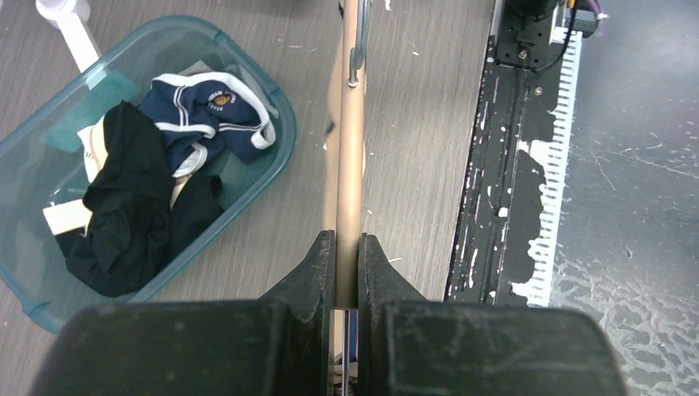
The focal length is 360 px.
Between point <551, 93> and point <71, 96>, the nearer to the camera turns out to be point <71, 96>.
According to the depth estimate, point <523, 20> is 49.6 centimeters from the camera.
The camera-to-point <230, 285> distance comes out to 46.1 centimeters.
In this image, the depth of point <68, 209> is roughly 45.5 centimeters.
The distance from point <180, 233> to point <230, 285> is 9.9 centimeters.
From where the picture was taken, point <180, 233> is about 40.5 centimeters away.
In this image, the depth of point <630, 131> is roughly 48.0 centimeters.
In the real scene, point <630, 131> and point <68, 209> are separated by 75.5 centimeters, point to point.
